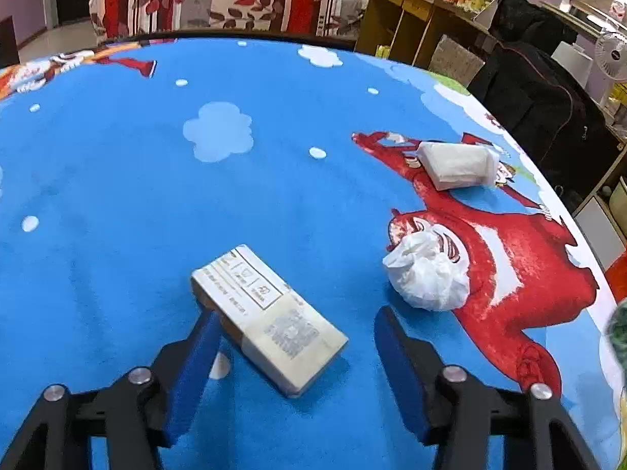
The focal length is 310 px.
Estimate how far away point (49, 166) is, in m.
0.174
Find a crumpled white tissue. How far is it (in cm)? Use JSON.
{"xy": [427, 276], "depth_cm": 14.0}
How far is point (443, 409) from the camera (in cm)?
6.5
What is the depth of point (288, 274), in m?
0.158
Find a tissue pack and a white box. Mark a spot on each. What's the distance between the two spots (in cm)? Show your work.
Tissue pack: pixel (455, 164), depth ≈ 21.9 cm
White box: pixel (267, 319), depth ≈ 12.4 cm
Gap across the image ≈ 16.3 cm
Depth gap = 21.9 - 12.4 = 9.5 cm
Total distance = √(gap across the image² + depth gap²) = √(16.3² + 9.5²) = 18.9 cm
